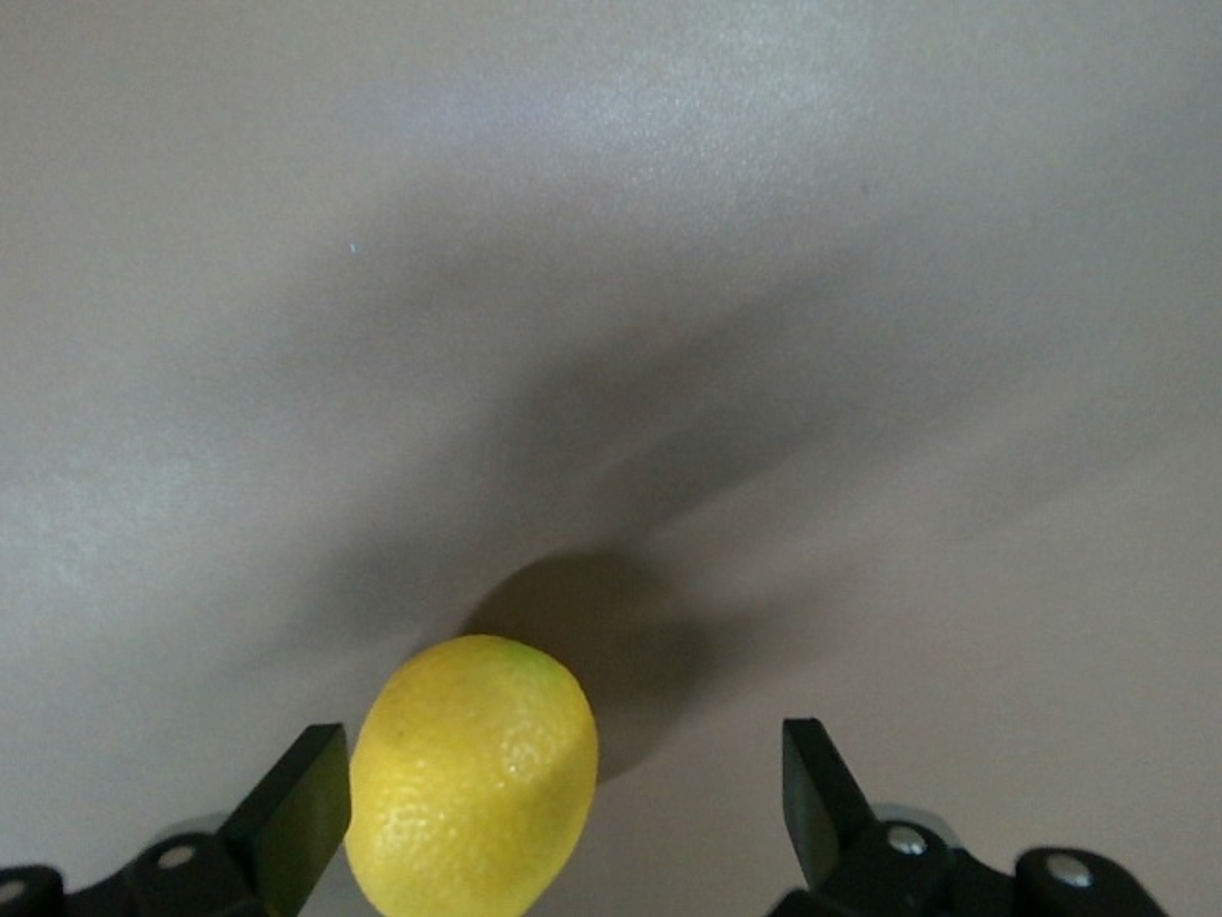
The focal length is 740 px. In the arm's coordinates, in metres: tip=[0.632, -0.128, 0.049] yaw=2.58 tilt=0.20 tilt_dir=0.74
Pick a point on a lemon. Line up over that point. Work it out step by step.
Lemon: pixel (478, 744)
Where the gripper would land: (587, 602)
Gap right in the picture ≈ -0.020 m
Gap up in the picture ≈ -0.006 m
Picture right, in the arm's axes = (cos(yaw), sin(yaw)) = (cos(2.58), sin(2.58)) = (-0.846, 0.533)
Picture up, in the arm's axes = (-sin(yaw), cos(yaw)) = (-0.533, -0.846)
Move = gap right × picture right + gap up × picture up = -0.020 × (-0.846, 0.533) + (-0.006) × (-0.533, -0.846) = (0.020, -0.006) m
Target = tip + move = (0.632, -0.128) + (0.020, -0.006) = (0.652, -0.134) m
Distance to move = √(0.020² + (-0.006)²) = 0.021 m
Lined up before the move (within 0.02 m)? 0.021 ≥ 0.02, so no
